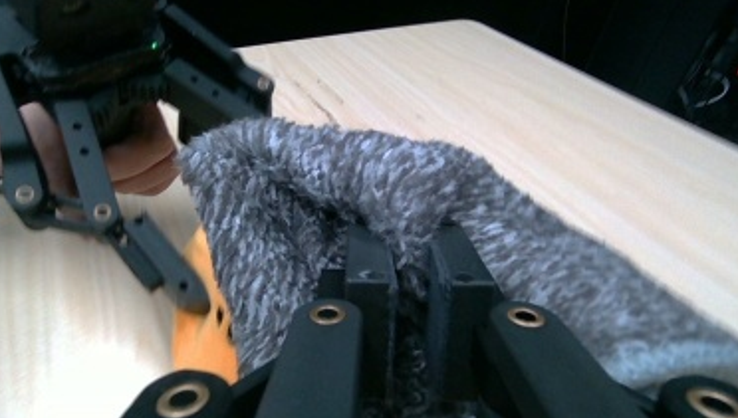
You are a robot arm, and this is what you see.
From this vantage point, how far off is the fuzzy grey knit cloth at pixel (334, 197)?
The camera is 9.5 centimetres from the fuzzy grey knit cloth at pixel (334, 197).
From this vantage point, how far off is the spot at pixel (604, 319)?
The camera is 8.3 centimetres from the spot at pixel (604, 319).
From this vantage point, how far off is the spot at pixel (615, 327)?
The camera is 8.2 centimetres from the spot at pixel (615, 327).
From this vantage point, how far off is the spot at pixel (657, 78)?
The camera is 141.9 centimetres from the spot at pixel (657, 78).
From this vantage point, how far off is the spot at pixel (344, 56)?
The camera is 51.7 centimetres from the spot at pixel (344, 56).
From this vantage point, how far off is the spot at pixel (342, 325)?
The camera is 6.5 centimetres from the spot at pixel (342, 325).
